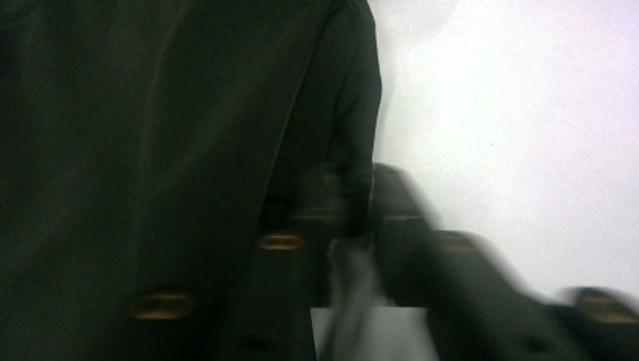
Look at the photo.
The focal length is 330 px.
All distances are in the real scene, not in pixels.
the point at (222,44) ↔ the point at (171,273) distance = 91 mm
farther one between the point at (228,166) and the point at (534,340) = the point at (228,166)
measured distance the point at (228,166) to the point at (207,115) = 24 mm
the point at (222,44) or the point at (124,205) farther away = the point at (222,44)
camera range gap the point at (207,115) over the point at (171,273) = 21 mm
